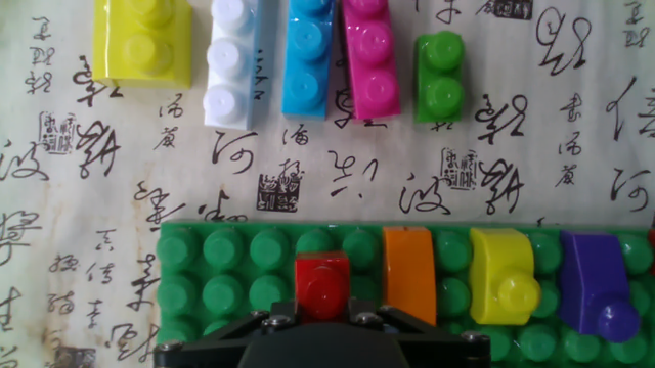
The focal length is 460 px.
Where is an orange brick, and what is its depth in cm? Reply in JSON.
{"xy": [410, 284], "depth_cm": 30.2}
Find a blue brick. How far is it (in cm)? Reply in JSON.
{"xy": [303, 27], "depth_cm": 29.5}
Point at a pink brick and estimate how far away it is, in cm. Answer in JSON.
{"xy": [366, 18], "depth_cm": 30.4}
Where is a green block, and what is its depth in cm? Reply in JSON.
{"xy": [437, 47], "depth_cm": 31.6}
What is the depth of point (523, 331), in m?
0.321
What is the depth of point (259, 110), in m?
0.351
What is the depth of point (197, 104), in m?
0.350
